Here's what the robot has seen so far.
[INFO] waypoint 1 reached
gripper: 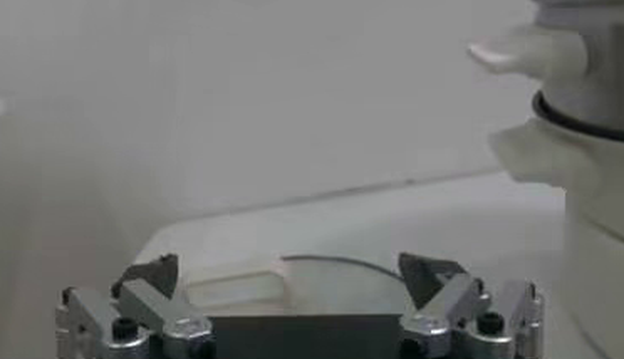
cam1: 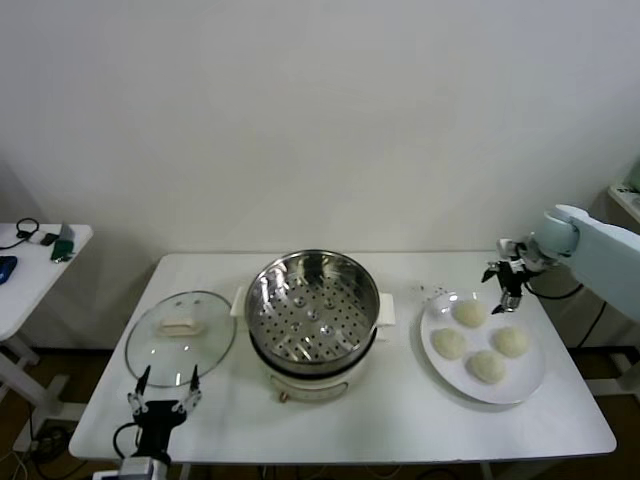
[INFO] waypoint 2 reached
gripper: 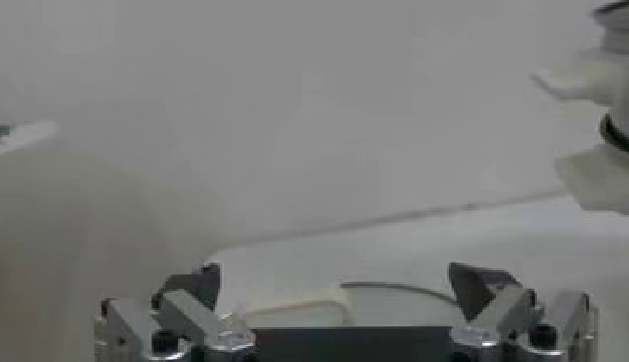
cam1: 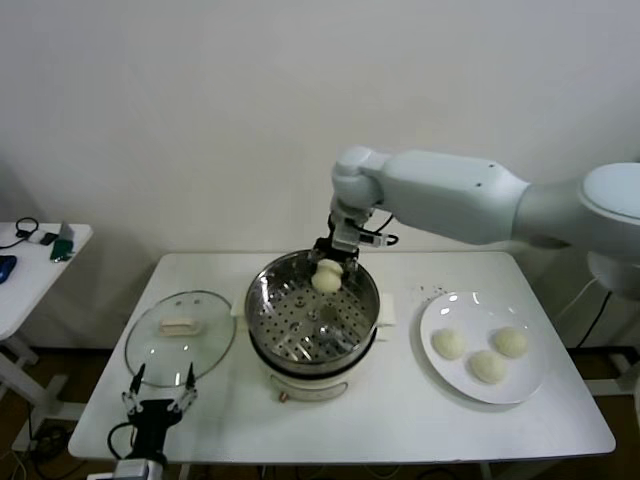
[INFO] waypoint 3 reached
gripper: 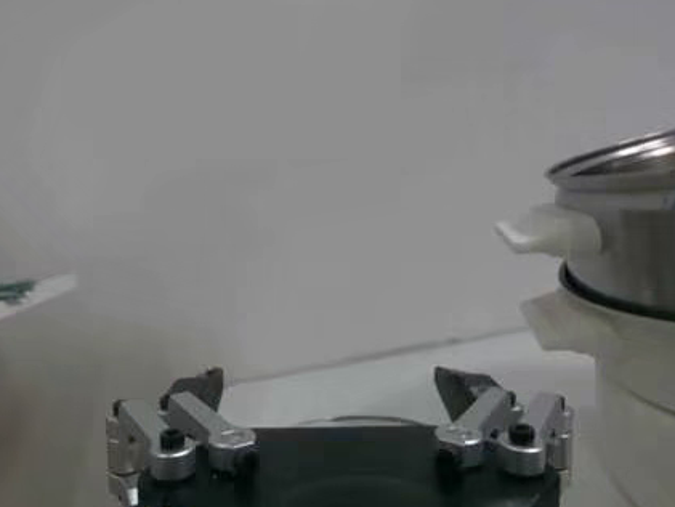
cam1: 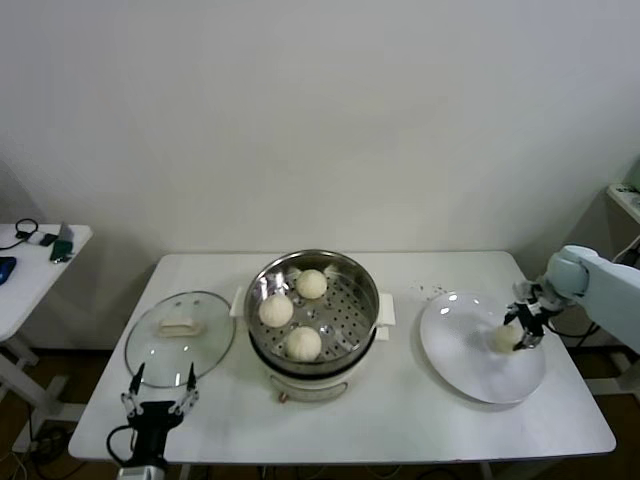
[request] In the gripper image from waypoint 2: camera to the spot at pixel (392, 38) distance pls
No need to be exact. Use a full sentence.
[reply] The spot at pixel (392, 38) lies at roughly 0.65 m from the camera.
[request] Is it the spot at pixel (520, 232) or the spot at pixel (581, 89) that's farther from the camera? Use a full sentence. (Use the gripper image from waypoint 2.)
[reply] Of the spot at pixel (520, 232) and the spot at pixel (581, 89), the one with the larger depth is the spot at pixel (520, 232).
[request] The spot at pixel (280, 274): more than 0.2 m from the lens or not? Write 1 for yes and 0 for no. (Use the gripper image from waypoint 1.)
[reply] 1
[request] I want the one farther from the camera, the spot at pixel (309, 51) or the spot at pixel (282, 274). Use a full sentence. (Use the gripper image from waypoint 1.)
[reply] Of the two, the spot at pixel (309, 51) and the spot at pixel (282, 274), the farther is the spot at pixel (309, 51).
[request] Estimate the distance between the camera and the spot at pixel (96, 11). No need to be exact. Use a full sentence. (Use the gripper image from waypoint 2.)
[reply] The image puts the spot at pixel (96, 11) at a depth of 0.68 m.
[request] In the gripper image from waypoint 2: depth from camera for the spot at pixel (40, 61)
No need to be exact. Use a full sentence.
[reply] The spot at pixel (40, 61) lies at roughly 0.71 m from the camera.
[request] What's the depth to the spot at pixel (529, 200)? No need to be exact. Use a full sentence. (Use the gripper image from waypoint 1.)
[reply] The image puts the spot at pixel (529, 200) at a depth of 0.59 m.
